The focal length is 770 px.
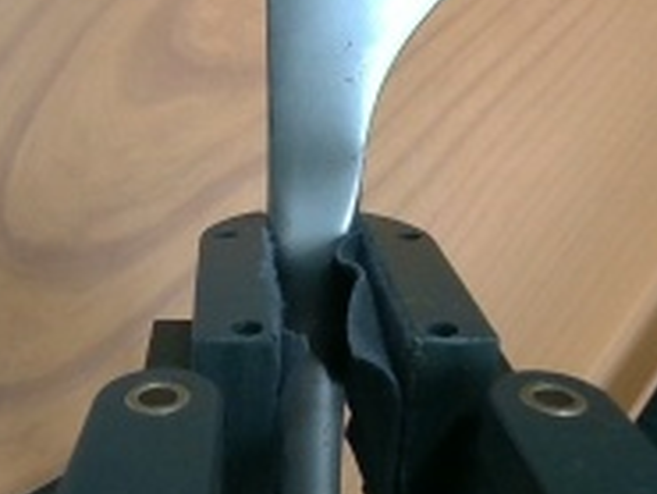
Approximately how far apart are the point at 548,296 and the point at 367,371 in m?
0.142

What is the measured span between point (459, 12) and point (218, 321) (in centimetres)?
15.5

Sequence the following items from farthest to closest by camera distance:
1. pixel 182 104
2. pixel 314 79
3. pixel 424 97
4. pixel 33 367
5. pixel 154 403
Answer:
1. pixel 424 97
2. pixel 182 104
3. pixel 33 367
4. pixel 314 79
5. pixel 154 403

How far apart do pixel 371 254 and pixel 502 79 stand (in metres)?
0.133

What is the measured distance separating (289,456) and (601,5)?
0.188 metres

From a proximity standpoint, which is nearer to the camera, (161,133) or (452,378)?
(452,378)

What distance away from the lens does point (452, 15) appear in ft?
0.695

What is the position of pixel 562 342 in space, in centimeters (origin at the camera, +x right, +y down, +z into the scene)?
(6.4, 2.7, 21.9)

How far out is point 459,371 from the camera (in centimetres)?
8.2

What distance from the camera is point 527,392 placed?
0.260ft

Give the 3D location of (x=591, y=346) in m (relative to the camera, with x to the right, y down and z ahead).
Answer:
(0.073, 0.028, 0.223)

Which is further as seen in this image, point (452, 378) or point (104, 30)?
point (104, 30)

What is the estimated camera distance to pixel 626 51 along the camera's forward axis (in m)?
0.240

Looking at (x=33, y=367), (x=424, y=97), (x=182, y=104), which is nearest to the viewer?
(x=33, y=367)

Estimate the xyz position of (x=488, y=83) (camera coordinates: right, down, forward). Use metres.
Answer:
(0.042, -0.043, 0.216)

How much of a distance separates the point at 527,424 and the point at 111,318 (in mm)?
110

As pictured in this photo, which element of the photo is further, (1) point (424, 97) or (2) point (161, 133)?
(1) point (424, 97)

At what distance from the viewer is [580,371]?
8.68 inches

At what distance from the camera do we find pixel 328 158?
0.101m

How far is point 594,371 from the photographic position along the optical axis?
0.729ft

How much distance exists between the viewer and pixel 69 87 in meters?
0.163

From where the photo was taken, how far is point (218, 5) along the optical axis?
181 mm

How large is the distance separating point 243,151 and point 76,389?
66 millimetres
